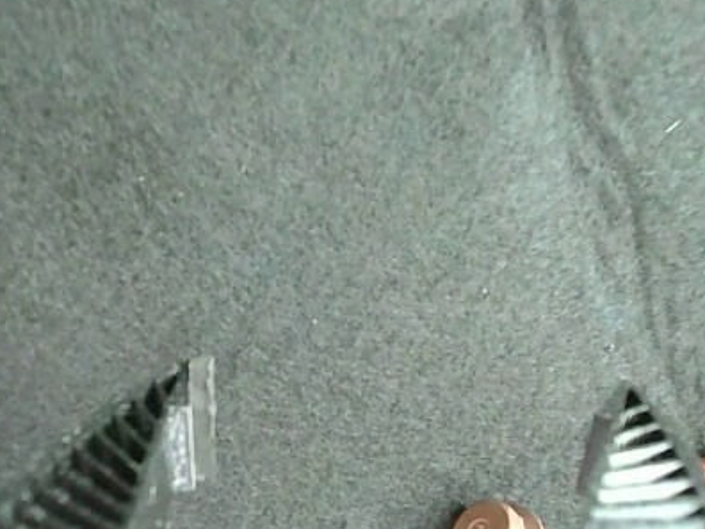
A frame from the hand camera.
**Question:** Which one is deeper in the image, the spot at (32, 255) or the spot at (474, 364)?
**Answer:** spot at (474, 364)

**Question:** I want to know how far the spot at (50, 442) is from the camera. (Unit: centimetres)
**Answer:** 14.4

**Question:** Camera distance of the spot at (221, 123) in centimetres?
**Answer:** 14.3

